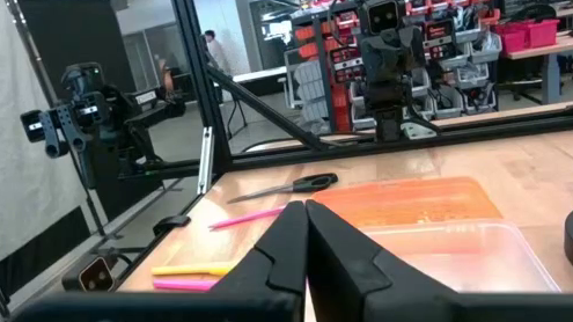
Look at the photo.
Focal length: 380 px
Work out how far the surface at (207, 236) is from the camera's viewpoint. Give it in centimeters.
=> Approximately 53.9 centimeters.
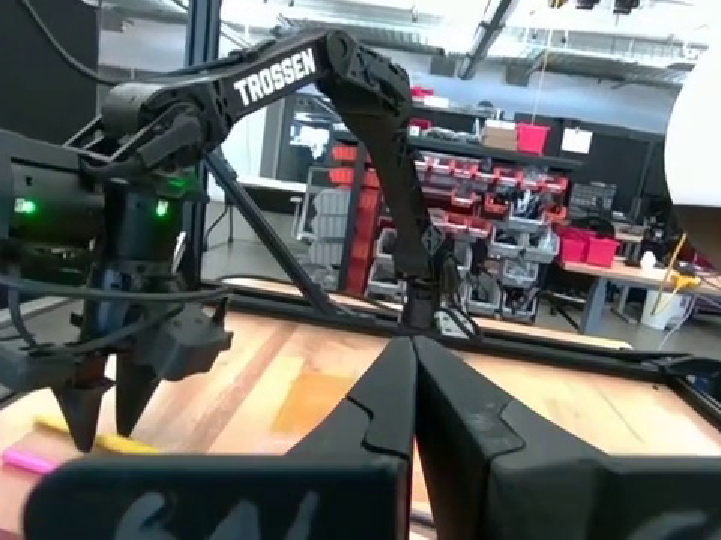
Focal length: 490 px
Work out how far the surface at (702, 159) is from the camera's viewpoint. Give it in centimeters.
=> Approximately 27.3 centimeters.
